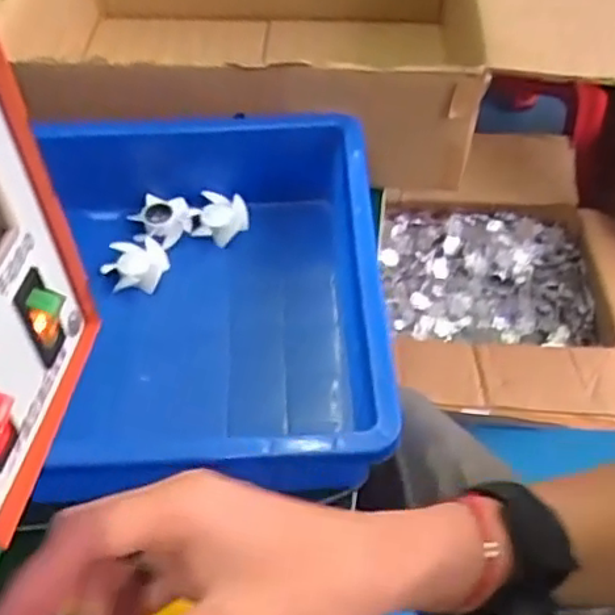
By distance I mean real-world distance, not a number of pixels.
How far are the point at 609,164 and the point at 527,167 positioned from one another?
0.157 metres

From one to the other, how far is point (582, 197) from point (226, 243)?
1.067m

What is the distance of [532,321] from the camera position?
1.366 m

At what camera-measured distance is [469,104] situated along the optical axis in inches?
22.06

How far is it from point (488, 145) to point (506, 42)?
0.367 metres

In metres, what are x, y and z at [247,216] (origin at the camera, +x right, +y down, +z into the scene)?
(-0.047, -0.072, 0.601)

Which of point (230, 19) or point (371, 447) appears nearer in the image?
point (371, 447)

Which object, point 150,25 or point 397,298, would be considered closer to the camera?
point 150,25

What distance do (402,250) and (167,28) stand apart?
0.733 m

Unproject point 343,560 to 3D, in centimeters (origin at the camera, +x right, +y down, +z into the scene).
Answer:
(1.3, 9.3, 27.9)

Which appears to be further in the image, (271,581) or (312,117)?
(312,117)

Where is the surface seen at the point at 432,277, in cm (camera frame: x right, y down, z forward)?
(23.1, -5.4, 139.0)

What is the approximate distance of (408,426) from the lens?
596 mm

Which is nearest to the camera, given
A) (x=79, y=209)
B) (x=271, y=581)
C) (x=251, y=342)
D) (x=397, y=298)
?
(x=271, y=581)

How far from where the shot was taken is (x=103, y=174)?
1.960ft

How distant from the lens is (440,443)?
598 millimetres

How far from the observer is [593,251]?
1.412 metres

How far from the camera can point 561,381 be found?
42.00 inches

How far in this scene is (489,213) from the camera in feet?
4.704

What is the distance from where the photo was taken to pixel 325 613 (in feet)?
0.883

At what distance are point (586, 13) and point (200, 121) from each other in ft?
2.781

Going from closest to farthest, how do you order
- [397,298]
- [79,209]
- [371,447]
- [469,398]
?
[371,447] < [79,209] < [469,398] < [397,298]

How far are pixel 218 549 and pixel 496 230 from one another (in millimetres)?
1264
